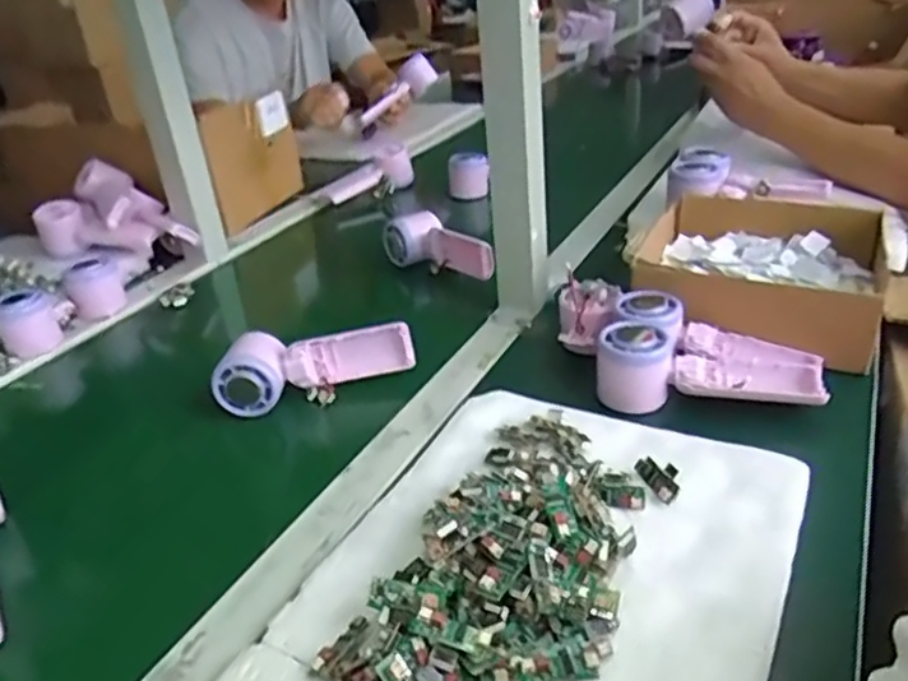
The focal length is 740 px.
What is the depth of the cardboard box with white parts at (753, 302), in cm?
70.1
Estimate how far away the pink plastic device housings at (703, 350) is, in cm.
59.4
